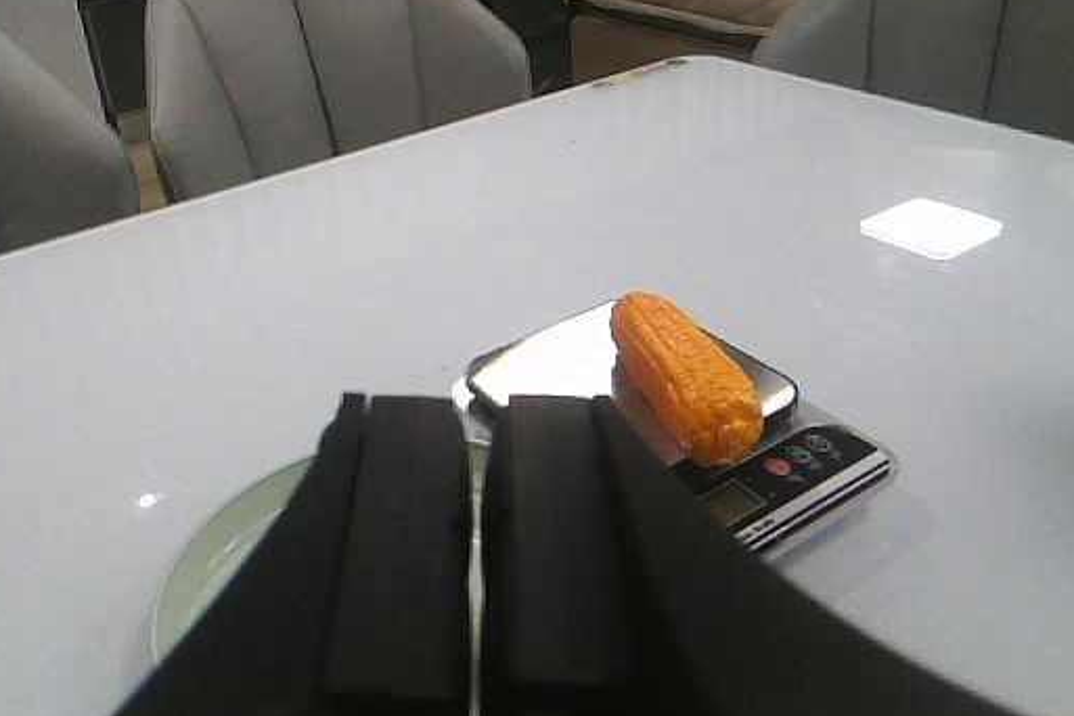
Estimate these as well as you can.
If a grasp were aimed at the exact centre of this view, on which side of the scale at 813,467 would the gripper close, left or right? Left
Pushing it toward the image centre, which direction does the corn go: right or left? Left
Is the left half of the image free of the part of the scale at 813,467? Yes
